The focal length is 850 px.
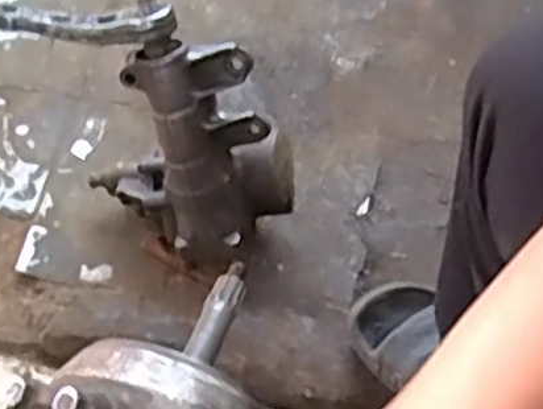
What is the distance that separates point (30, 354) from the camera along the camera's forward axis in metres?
0.930

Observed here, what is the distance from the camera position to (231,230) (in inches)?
36.08

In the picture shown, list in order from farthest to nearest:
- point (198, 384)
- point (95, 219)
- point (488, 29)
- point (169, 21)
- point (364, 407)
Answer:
1. point (488, 29)
2. point (95, 219)
3. point (364, 407)
4. point (169, 21)
5. point (198, 384)

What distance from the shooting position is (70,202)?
1026mm

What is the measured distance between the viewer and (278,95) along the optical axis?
111.0 centimetres

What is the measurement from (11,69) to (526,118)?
0.821m

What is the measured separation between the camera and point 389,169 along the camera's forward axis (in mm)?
1060

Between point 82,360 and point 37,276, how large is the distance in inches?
17.22

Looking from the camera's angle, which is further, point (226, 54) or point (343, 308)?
point (343, 308)

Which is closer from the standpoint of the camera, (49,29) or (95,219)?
(49,29)

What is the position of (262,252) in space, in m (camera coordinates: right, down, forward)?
(-0.010, 0.056, 0.991)

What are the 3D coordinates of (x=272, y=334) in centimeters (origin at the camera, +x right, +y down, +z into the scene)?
(0.1, 14.1, 91.9)

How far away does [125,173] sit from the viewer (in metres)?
0.966

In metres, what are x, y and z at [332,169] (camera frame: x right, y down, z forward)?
(0.075, -0.042, 1.058)

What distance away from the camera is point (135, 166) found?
96.0cm

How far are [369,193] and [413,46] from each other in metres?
0.233

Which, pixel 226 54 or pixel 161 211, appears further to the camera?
pixel 161 211

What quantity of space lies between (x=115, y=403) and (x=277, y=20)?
0.756 meters

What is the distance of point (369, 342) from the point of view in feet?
2.898

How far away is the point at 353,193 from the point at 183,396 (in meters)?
0.548

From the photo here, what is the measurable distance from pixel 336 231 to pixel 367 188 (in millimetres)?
73

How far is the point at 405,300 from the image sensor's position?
0.898m

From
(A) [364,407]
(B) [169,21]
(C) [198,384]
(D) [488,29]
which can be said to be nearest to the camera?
(C) [198,384]
